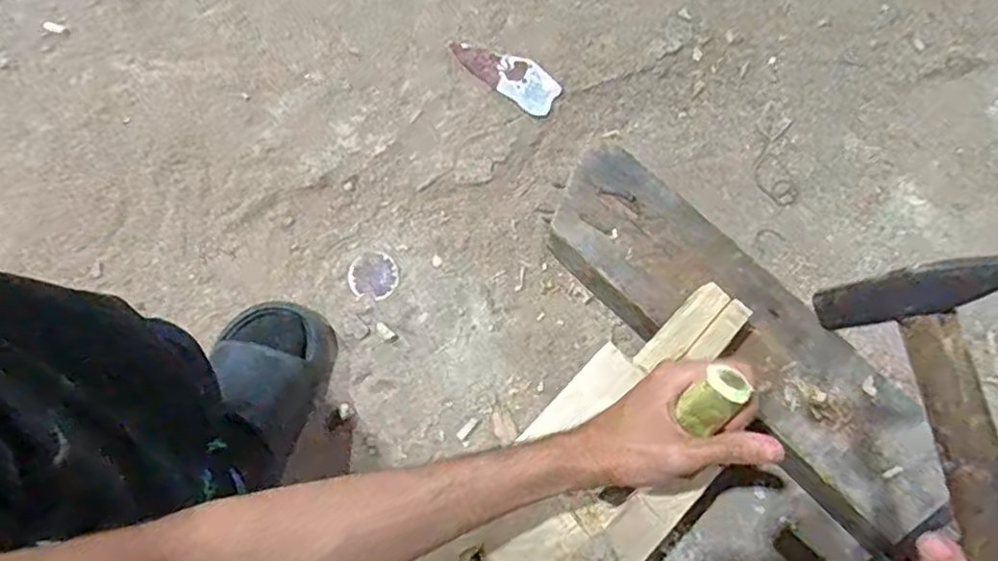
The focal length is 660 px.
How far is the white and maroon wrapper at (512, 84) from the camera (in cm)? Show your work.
Edges: (451, 44), (549, 113)
Physical size ≈ 14.0 cm
Apparent size = √((549 - 451)² + (113 - 44)²) = 120 px
Depth = focal length · physical size / apparent size = 660 · 14.0 / 120 = 77.0 cm
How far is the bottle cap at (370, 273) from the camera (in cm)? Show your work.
Edges: (346, 277), (400, 277)
Physical size ≈ 5.8 cm
Apparent size = 400 - 346 = 54 px
Depth = focal length · physical size / apparent size = 660 · 5.8 / 54 = 70.9 cm
